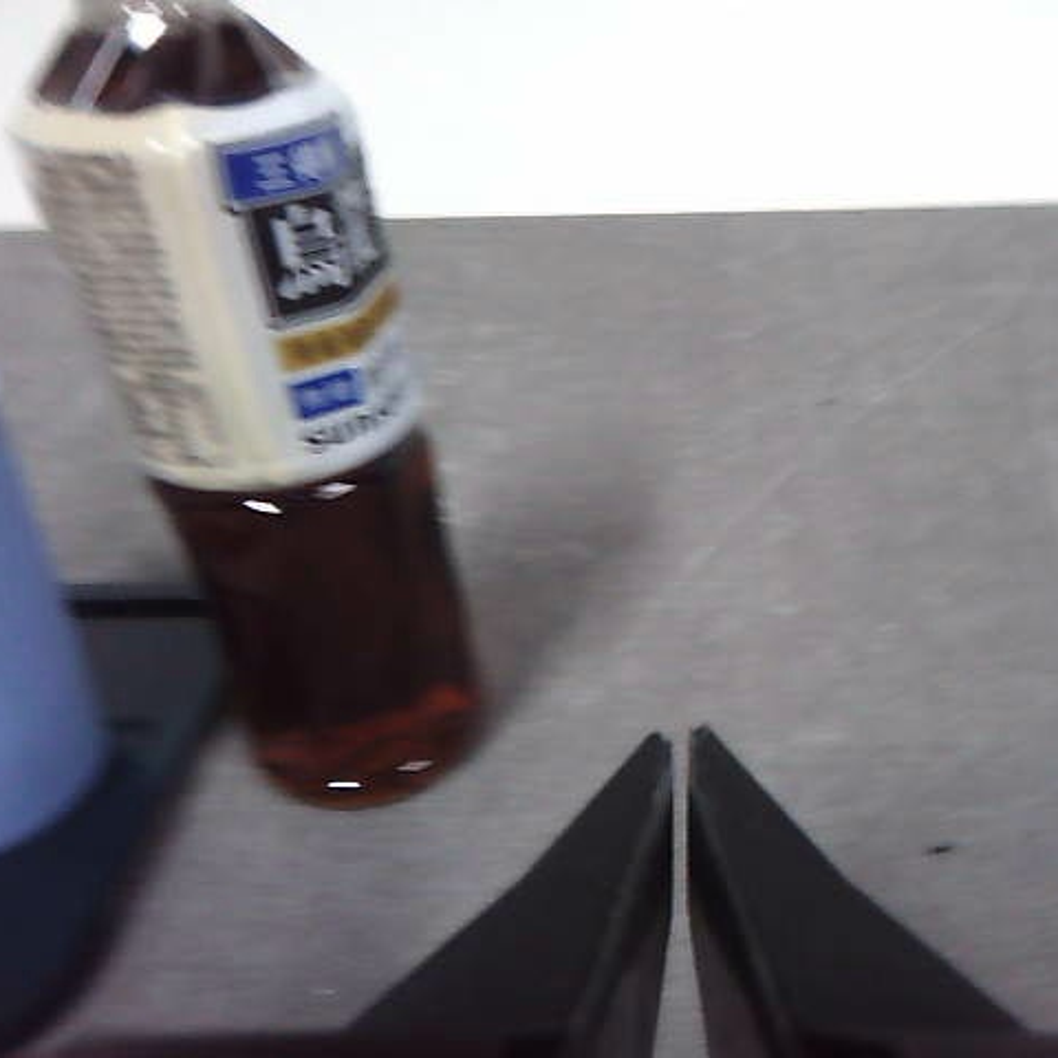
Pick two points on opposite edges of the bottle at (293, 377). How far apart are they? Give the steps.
Physical size ≈ 5.6 cm
Edges: (134, 440), (401, 335)
Size in the image = √((401 − 134)² + (440 − 335)²) = 287 px
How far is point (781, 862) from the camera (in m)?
0.087
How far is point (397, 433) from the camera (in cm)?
21.7
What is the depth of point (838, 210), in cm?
66.6
